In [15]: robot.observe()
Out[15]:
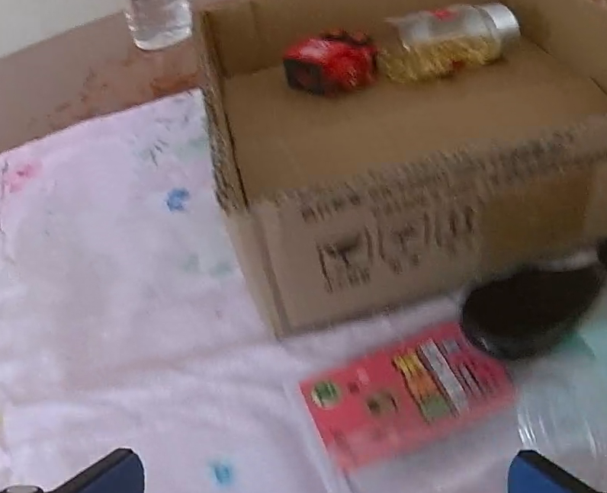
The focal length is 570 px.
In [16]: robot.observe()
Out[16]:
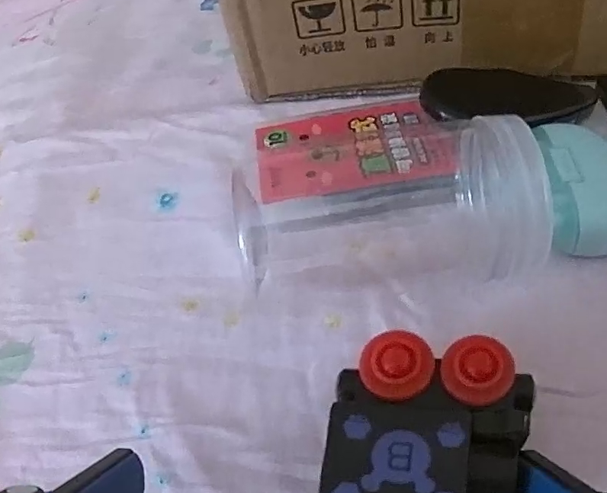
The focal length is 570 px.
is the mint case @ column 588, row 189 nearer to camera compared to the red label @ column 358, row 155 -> yes
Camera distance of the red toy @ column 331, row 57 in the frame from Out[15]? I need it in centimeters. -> 34.8
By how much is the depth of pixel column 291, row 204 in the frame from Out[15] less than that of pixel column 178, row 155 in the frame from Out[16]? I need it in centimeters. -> 5.0
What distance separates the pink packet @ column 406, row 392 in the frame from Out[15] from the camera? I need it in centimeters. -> 20.9
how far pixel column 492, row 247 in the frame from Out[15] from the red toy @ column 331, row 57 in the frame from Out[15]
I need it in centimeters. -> 17.7
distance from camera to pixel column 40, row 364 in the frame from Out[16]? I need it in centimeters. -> 18.8
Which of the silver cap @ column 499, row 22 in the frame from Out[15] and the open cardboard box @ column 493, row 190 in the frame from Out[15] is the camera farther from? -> silver cap
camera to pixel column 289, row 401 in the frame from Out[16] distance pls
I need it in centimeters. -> 16.7
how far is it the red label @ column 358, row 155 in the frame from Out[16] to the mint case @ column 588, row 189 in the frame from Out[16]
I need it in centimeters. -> 8.6
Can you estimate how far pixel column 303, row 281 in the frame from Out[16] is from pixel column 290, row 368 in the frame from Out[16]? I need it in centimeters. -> 3.2
